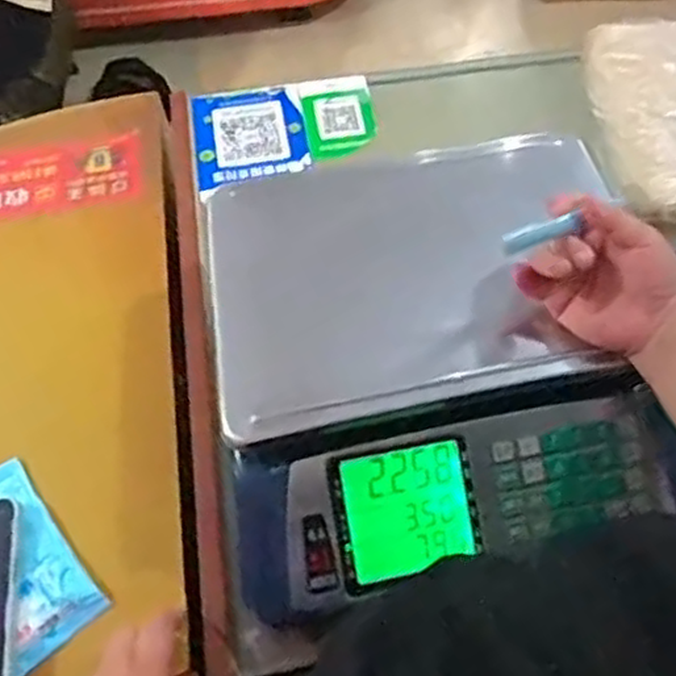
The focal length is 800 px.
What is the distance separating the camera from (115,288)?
773 mm

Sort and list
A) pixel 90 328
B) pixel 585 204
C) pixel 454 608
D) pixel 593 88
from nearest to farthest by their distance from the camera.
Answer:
pixel 585 204 → pixel 454 608 → pixel 90 328 → pixel 593 88

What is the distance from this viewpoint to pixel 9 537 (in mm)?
636

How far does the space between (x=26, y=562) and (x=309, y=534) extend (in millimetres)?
216

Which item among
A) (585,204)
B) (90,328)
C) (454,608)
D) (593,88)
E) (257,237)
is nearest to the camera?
(585,204)

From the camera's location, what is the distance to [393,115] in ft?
6.21

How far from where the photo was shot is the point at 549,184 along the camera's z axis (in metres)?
0.68

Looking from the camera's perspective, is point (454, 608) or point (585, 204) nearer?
point (585, 204)

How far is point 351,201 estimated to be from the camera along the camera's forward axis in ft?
2.31

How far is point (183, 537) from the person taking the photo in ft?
2.15

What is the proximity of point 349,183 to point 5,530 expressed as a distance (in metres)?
0.38

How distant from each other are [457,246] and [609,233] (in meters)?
0.18

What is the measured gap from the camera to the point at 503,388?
1.924ft

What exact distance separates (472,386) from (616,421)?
115 mm

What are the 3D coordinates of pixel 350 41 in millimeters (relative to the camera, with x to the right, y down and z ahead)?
(37, -852, 2215)

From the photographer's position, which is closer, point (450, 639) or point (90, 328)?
point (450, 639)

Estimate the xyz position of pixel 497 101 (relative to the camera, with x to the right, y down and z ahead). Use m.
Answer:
(0.354, -0.523, 1.697)

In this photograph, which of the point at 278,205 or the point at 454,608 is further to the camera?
the point at 278,205

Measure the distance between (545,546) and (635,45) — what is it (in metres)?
0.58

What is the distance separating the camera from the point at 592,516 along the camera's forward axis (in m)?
0.59

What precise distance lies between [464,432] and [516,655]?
156 mm

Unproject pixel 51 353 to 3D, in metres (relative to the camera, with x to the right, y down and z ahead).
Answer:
(-0.254, 0.010, 0.748)

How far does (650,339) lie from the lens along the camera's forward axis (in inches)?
20.97
